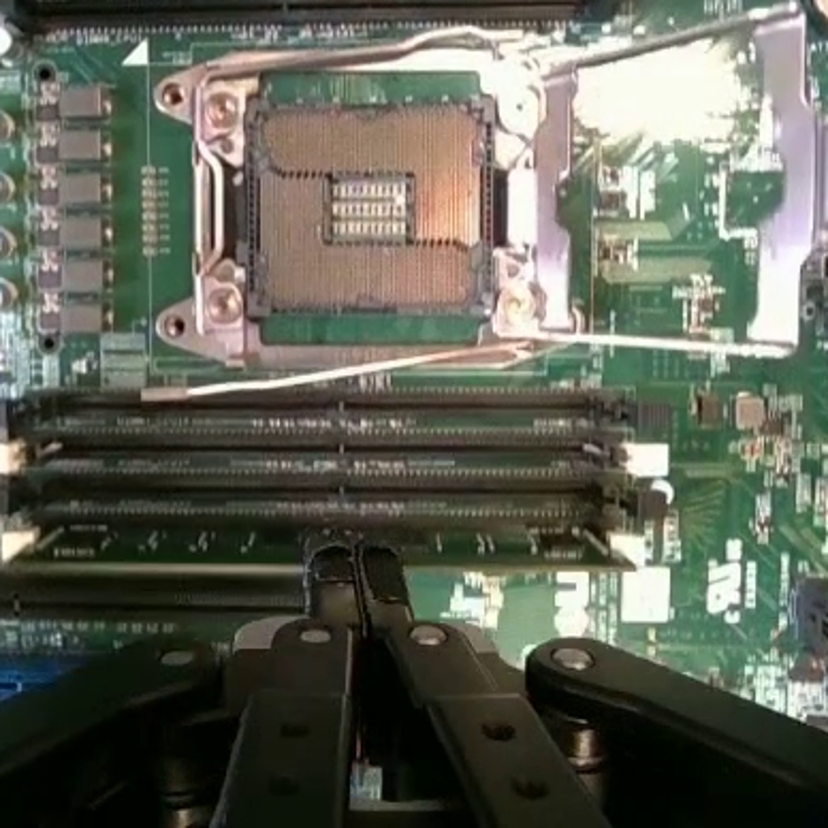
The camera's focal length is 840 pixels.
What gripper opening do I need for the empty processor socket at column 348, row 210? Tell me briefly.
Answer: 2.3 inches wide.
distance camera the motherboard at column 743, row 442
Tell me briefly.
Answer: Close to 8.0 inches.
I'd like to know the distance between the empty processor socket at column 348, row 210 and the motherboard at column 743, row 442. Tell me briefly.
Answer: Best guess: 4.4 inches.
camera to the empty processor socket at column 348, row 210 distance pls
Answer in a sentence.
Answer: I'd estimate 8.0 inches.
